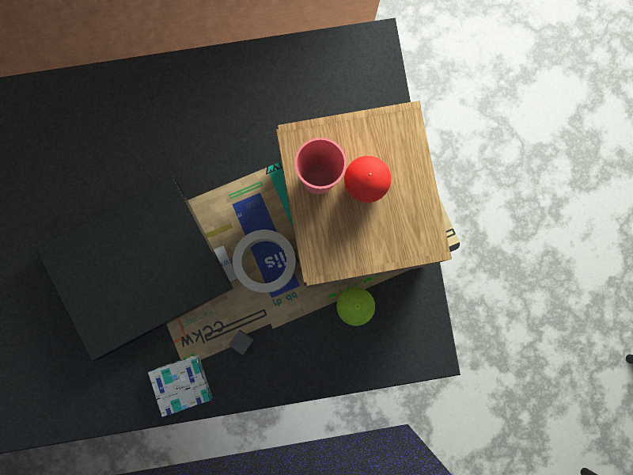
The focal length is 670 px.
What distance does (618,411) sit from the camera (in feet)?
6.852

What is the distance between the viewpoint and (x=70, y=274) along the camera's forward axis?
111.7cm

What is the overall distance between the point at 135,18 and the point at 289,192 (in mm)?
583

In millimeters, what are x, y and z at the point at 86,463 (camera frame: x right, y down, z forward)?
(-700, 688, 2038)

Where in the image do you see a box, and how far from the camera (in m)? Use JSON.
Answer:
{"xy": [180, 385], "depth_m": 1.126}

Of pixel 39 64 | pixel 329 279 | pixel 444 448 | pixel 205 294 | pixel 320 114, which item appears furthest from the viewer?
pixel 444 448

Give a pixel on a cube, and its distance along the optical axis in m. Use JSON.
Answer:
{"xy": [240, 342], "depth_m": 1.136}

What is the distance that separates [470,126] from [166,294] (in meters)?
1.366

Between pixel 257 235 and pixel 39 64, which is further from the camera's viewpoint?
pixel 39 64

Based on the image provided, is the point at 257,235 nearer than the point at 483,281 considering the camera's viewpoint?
Yes

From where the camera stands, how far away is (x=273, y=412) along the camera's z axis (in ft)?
6.775

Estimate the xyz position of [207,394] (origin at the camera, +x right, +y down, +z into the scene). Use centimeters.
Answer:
(-18.3, 26.4, 112.6)

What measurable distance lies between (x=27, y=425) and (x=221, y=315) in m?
0.377

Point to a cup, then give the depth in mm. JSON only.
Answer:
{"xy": [320, 165], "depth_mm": 973}

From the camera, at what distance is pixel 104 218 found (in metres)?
1.127

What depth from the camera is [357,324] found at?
1.129m

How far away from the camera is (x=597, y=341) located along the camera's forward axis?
2108 mm

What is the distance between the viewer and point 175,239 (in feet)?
3.696

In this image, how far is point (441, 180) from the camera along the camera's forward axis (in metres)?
2.146

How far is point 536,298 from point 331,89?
3.984ft
